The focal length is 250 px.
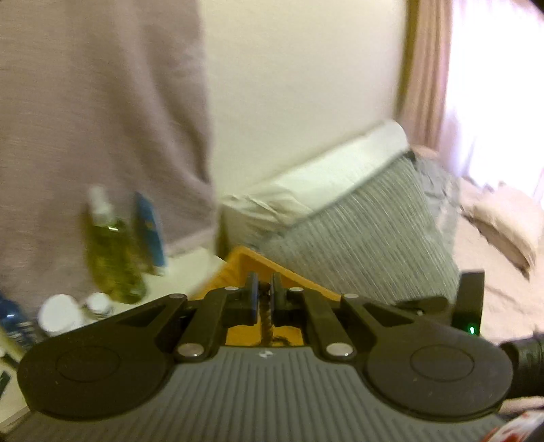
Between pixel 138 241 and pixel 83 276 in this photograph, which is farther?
pixel 138 241

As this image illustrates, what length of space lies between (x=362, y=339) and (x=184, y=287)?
333mm

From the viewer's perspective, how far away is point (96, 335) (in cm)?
5.7

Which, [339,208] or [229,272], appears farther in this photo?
[339,208]

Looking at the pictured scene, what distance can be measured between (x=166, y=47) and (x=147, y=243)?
27.4 cm

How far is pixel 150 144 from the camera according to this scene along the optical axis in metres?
0.29

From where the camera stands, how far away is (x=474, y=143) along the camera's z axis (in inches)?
56.87

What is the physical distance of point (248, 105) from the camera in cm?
48.5

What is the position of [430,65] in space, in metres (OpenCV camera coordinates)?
(1.244, -1.151, 1.345)

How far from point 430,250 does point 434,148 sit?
182.3 cm

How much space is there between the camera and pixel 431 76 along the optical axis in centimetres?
139.5

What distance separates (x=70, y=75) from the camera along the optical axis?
0.567ft

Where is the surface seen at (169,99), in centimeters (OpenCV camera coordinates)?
(-12.7, -15.6, 29.0)

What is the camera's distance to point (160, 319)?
0.240 ft

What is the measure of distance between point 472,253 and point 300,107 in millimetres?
840

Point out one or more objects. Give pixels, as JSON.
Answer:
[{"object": "brown bead necklace", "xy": [267, 323]}]

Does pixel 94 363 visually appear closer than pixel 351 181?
Yes

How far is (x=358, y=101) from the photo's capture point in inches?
38.49
